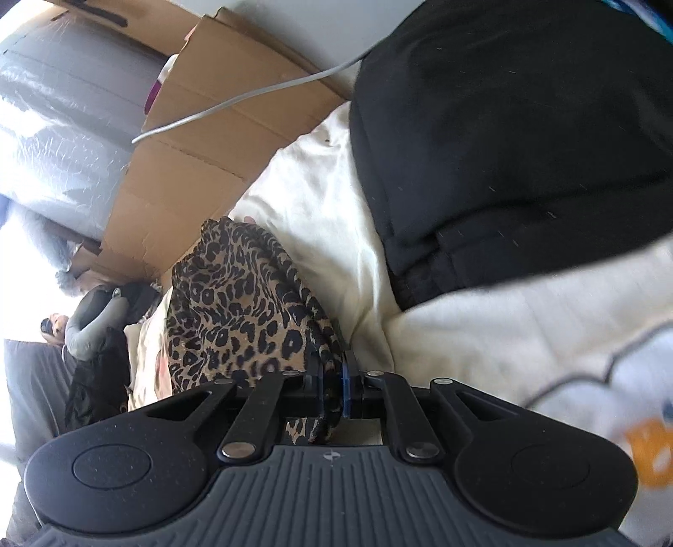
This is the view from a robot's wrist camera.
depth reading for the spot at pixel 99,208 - 59 cm
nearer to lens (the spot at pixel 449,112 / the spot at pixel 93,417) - the spot at pixel 449,112
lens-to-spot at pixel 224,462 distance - 5 cm
